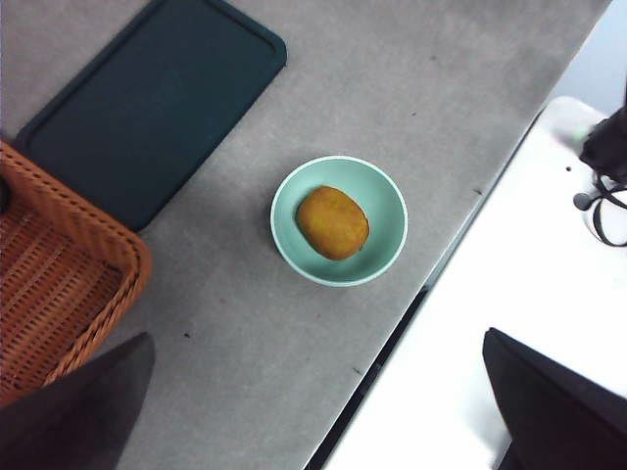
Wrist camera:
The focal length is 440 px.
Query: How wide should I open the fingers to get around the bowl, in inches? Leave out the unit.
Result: 4.7
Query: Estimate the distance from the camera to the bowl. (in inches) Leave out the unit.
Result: 16.4
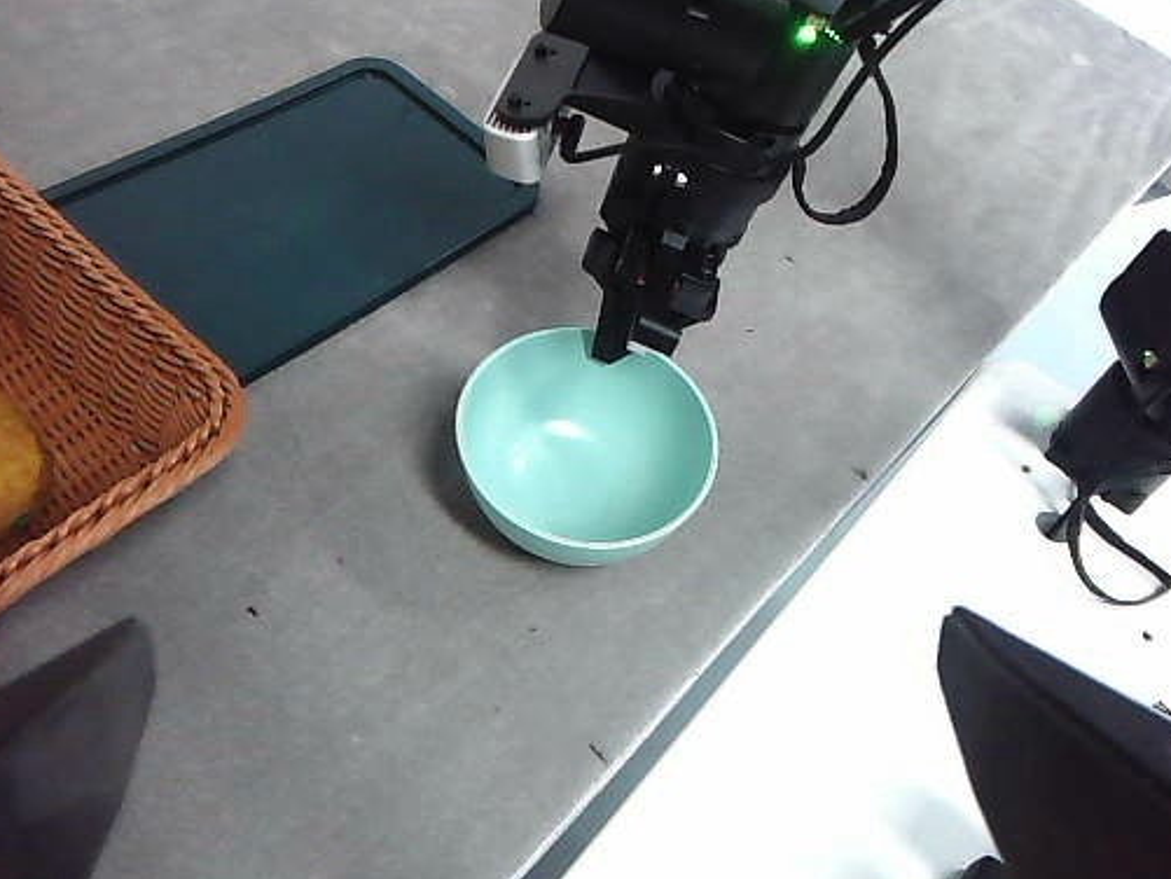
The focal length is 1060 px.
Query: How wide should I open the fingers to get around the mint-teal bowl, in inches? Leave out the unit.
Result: 4.8
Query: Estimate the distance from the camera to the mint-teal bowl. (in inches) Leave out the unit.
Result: 21.0
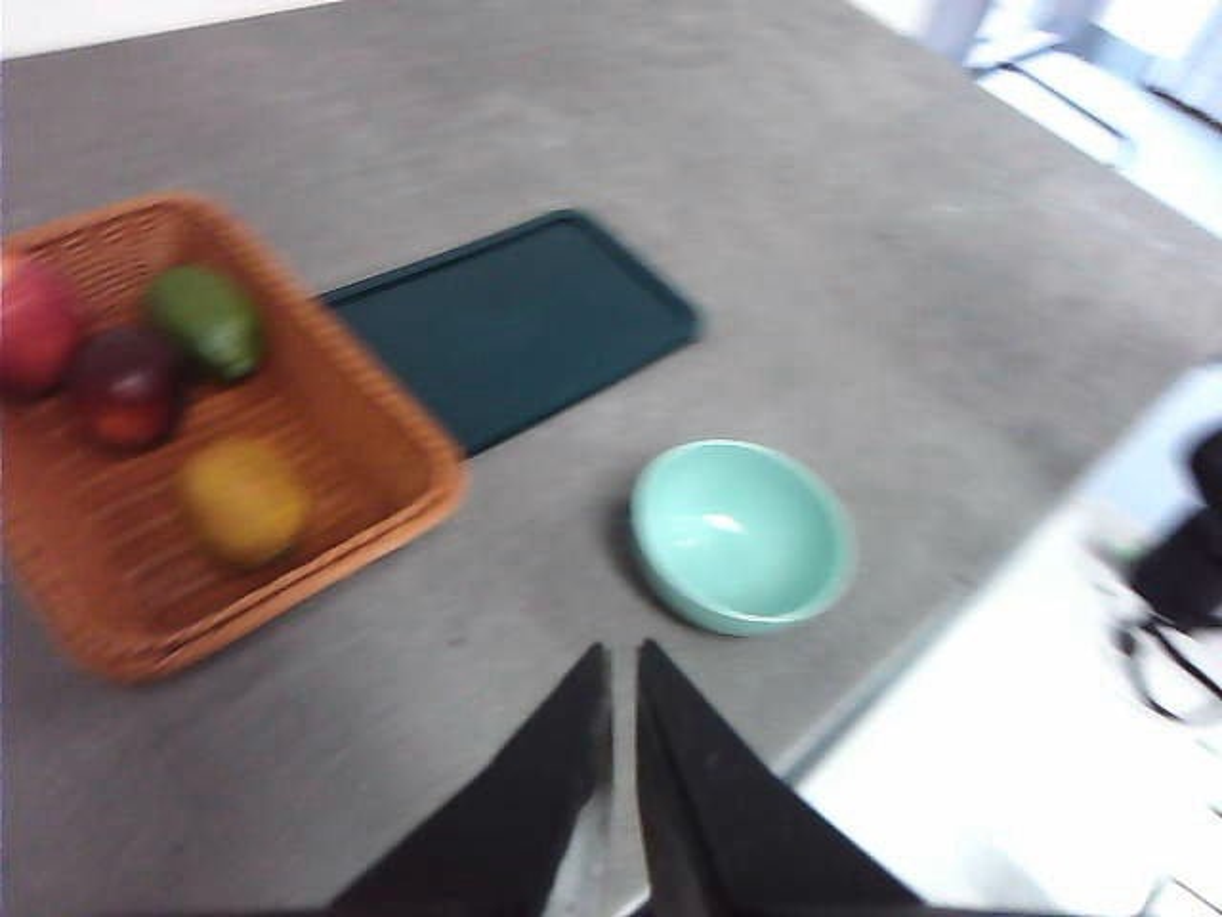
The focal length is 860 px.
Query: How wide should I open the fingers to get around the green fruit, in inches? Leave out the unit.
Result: 1.9
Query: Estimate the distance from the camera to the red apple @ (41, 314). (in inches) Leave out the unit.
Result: 17.9
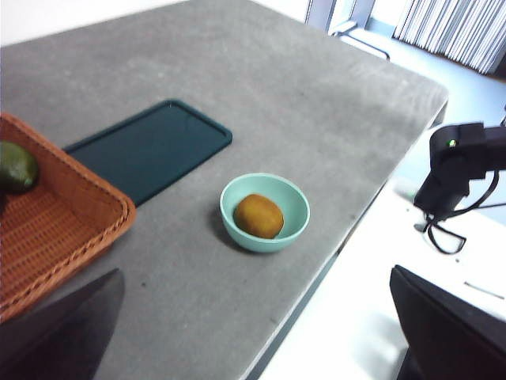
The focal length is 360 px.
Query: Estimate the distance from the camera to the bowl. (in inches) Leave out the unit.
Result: 20.3
